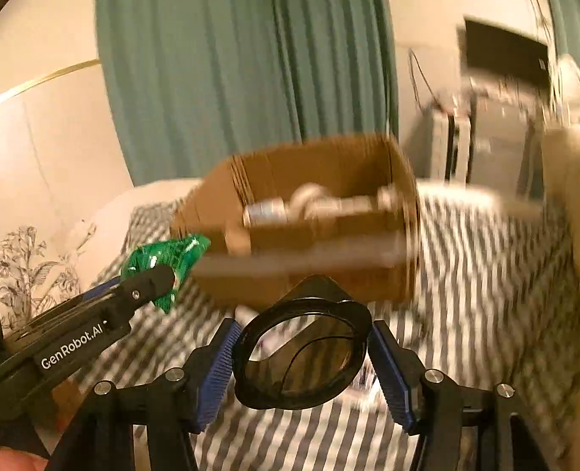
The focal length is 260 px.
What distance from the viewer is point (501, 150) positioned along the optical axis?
1.19 m

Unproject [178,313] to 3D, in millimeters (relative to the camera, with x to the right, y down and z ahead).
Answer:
(-156, 105, 325)

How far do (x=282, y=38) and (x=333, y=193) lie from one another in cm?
178.0

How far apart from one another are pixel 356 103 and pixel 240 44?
0.93 metres

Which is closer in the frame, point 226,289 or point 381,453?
point 381,453

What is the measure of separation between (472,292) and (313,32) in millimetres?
1961

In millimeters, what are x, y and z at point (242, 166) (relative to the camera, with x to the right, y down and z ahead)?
(-82, -119, 435)

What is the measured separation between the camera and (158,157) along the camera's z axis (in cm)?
98.2

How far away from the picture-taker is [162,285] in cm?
14.1

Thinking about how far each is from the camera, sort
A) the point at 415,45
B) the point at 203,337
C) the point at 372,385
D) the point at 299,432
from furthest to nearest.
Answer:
1. the point at 415,45
2. the point at 203,337
3. the point at 372,385
4. the point at 299,432

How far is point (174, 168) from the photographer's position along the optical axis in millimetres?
1075

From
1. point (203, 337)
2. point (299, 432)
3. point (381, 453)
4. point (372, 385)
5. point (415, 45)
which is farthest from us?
point (415, 45)

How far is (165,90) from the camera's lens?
949 millimetres

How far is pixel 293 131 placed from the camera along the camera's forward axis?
6.241 ft

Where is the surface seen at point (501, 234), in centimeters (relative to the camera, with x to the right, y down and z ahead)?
(32.6, -0.9, 30.6)

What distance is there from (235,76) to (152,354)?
1.50 m

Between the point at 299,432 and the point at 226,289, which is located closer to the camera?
the point at 299,432

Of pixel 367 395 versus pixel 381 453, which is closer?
pixel 381 453

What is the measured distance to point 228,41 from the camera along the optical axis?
1.19 meters

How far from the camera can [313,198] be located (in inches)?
15.69

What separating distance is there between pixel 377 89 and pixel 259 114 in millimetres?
884

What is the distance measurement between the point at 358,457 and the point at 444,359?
0.453 feet

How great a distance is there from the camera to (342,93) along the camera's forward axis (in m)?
1.69
